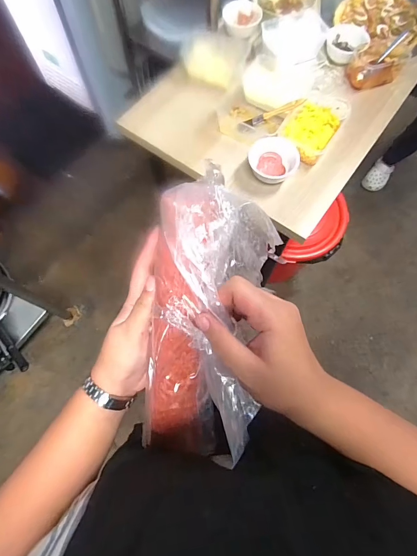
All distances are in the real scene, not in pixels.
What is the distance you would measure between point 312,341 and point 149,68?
1.364 metres

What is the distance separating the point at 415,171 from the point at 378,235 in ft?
1.342

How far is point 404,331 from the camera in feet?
4.437

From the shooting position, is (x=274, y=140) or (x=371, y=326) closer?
(x=274, y=140)

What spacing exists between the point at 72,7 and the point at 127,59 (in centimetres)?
24.5

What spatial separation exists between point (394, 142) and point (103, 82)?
1.418 metres

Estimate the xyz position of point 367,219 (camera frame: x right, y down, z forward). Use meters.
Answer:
(0.747, -0.274, 1.459)

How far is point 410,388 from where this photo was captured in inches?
50.48

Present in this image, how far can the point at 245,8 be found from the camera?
3.040ft

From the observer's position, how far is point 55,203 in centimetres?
160.7

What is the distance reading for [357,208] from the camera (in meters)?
1.465

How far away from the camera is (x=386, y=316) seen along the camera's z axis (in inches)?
53.54

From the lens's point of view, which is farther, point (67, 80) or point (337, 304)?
point (67, 80)

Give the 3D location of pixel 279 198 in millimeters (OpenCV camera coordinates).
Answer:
(175, -195, 760)

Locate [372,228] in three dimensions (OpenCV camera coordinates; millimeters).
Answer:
(768, -234, 1454)

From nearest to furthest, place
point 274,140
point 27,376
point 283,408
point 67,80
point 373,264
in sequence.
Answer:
point 283,408
point 274,140
point 27,376
point 373,264
point 67,80

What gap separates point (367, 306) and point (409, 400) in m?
0.404

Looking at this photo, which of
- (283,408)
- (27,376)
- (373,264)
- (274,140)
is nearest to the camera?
(283,408)

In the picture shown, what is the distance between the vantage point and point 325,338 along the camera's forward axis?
52.80 inches

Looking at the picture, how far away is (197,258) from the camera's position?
24.0 cm

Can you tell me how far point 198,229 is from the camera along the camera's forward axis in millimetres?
237

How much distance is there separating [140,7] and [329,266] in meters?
1.273

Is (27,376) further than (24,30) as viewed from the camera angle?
No
